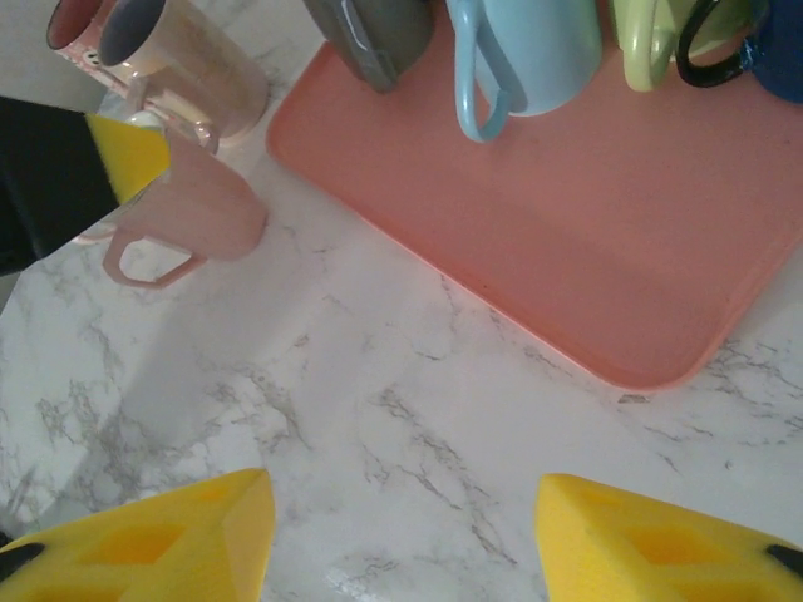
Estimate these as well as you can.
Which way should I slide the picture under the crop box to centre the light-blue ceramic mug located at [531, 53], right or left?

left

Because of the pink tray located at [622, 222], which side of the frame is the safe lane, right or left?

left

